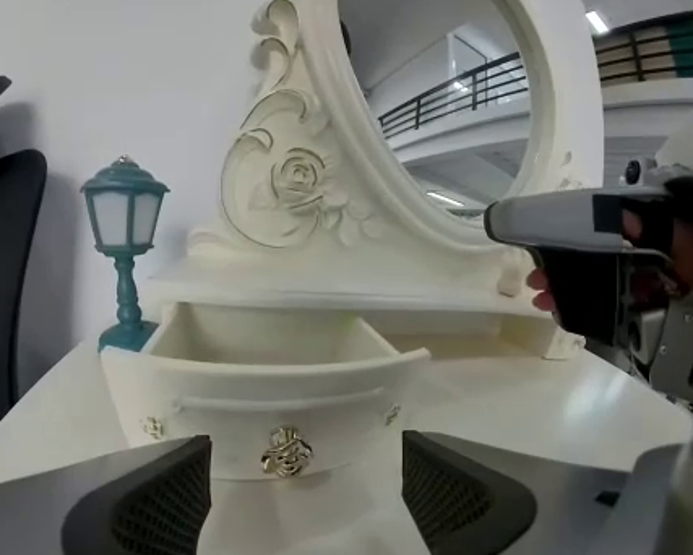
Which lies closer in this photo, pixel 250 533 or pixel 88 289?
pixel 250 533

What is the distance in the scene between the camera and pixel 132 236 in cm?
15.7

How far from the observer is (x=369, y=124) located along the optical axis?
0.272 metres

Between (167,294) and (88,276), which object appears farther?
(88,276)

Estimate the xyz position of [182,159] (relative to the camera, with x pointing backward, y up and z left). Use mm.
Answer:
(-278, 170, 216)

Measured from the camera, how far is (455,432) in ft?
0.595

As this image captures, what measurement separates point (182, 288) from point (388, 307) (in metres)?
0.153

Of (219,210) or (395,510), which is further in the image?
(219,210)

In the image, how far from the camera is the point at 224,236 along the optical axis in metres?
0.249

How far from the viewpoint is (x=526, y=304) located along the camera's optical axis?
32.8cm

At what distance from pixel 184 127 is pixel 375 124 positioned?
25.3 cm

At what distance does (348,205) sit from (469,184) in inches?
162.44

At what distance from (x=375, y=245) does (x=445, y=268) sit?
0.416 feet

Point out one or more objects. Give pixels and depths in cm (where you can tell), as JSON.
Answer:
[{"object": "carved scroll ornament", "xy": [288, 172], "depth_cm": 24.9}, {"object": "gold rose knob", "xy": [284, 455]}]

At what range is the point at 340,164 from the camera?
28.5 cm

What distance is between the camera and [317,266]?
0.988 feet

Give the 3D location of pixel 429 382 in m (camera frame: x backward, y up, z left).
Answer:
(-0.251, -0.111, -0.093)

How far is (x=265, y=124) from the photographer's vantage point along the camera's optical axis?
0.243 m
